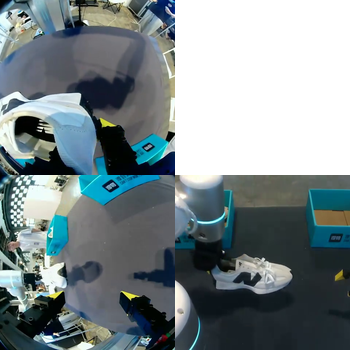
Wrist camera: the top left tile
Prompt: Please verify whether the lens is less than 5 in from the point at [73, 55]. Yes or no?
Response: No

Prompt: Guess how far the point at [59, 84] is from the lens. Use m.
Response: 0.273 m

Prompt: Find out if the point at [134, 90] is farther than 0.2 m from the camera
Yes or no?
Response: Yes

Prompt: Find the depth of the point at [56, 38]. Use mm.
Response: 287 mm

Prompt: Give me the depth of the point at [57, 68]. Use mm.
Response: 277 mm

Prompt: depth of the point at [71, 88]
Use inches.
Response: 10.8 in

